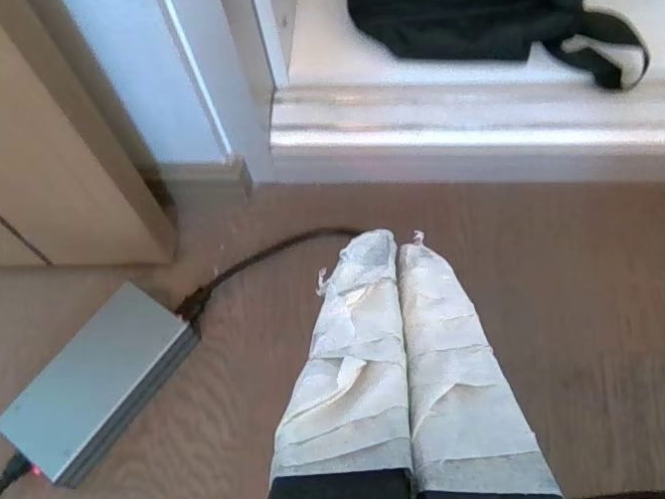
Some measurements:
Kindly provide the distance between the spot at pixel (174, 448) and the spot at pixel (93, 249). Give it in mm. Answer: Estimated: 258mm.
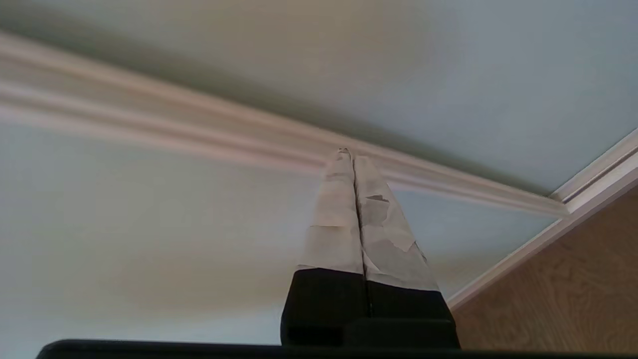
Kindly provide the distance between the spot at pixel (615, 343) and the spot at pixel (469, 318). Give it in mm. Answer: Estimated: 264mm.
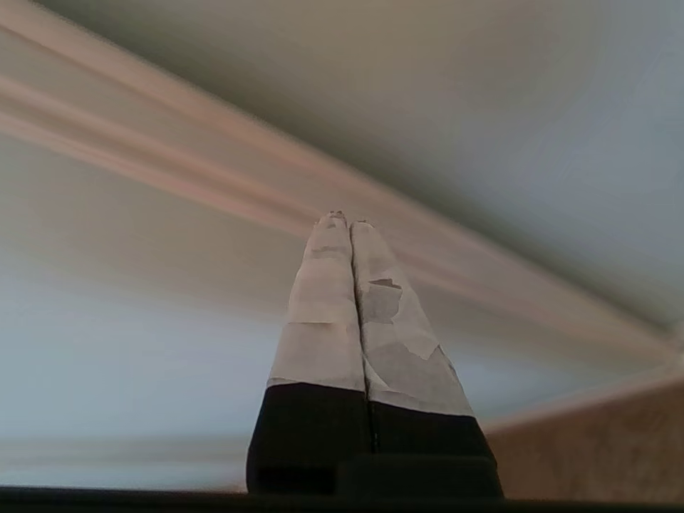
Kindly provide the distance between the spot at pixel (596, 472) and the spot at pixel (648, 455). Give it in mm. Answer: Estimated: 72mm.
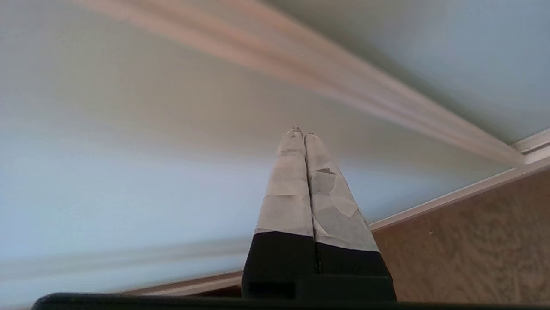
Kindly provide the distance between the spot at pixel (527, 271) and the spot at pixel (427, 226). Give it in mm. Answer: Estimated: 208mm.
